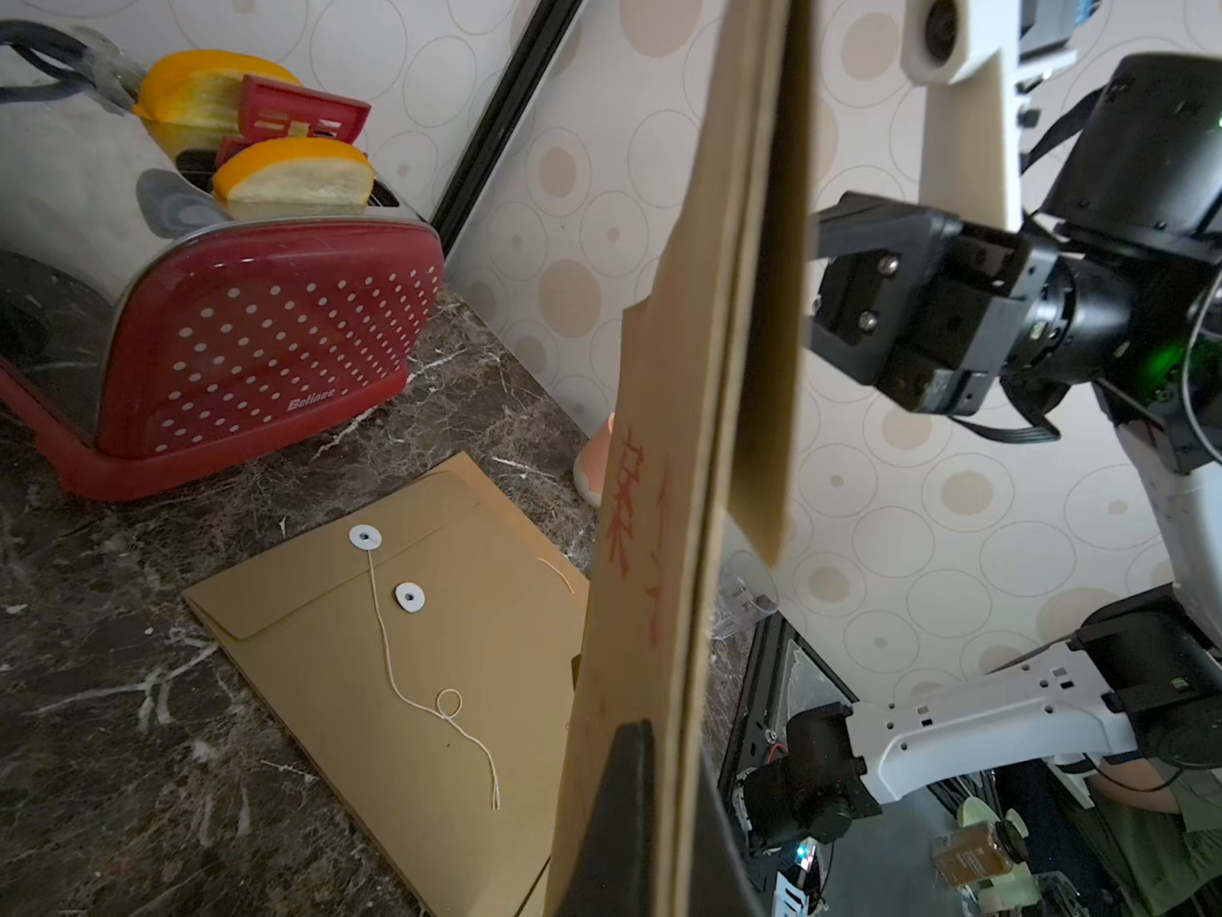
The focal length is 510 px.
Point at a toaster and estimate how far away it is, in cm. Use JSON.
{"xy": [178, 329], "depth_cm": 28.0}
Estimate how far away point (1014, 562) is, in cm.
67.2
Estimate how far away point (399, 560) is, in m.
0.438
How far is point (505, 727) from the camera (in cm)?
41.1
